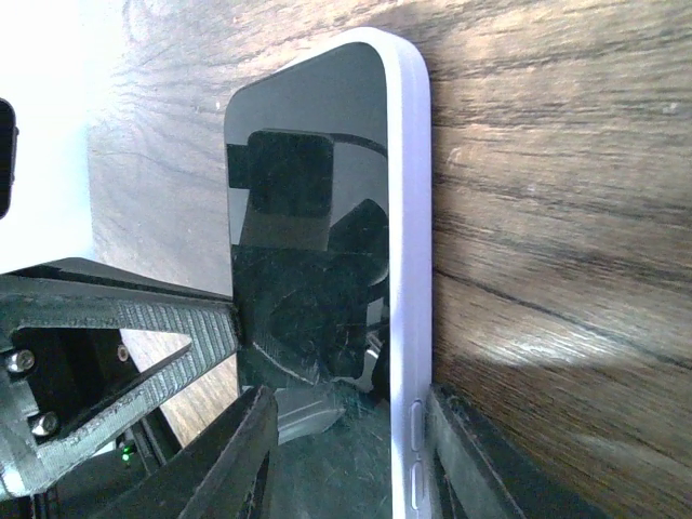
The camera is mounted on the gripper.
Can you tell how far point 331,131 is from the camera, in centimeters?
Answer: Looks like 9.8 cm.
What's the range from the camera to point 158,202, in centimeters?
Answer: Depth: 27.0 cm.
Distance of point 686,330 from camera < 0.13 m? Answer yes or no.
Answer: yes
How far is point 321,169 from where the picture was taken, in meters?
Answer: Point 321,169 sits about 0.103 m away.
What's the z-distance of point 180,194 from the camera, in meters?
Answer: It's about 0.233 m away.
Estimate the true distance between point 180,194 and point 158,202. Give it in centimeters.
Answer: Best guess: 4.6 cm.
